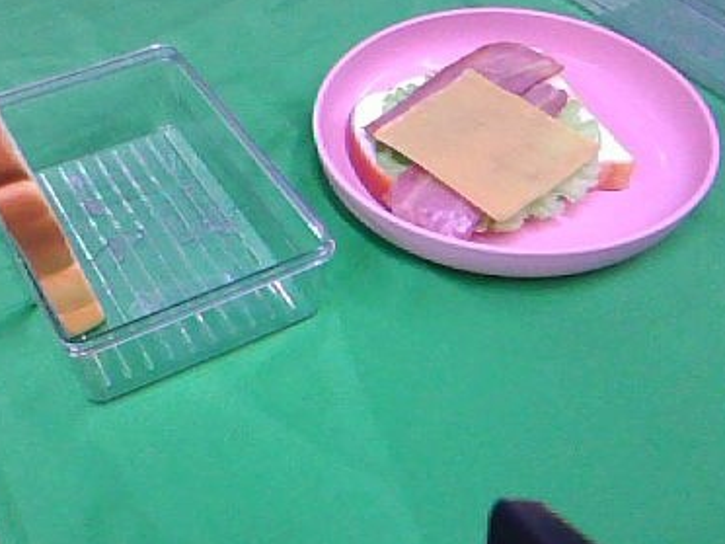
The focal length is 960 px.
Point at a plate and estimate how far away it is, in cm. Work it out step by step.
Position in the image: (644, 100)
Edge pixels: (316, 142), (718, 142)
Span in the image = 718 − 316 = 402 px
Actual span ≈ 20.7 cm
Distance from the camera = focal length × actual span / span in the image = 960 × 20.7 / 402 = 49.4 cm
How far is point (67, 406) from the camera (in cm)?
44.4
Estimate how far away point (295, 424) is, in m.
0.432
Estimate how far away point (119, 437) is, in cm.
43.1
